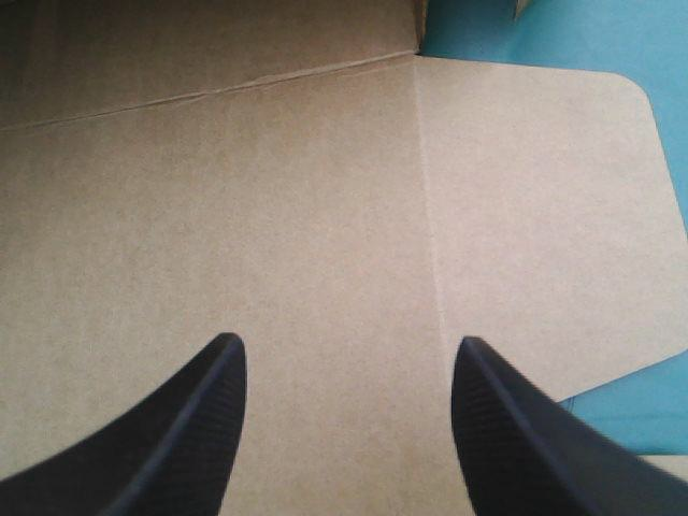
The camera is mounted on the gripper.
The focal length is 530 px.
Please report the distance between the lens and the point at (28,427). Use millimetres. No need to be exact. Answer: 257 mm
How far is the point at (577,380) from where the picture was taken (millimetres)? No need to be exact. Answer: 208 mm
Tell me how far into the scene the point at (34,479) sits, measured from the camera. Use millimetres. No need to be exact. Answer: 65 mm
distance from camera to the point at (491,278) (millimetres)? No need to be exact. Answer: 227 mm
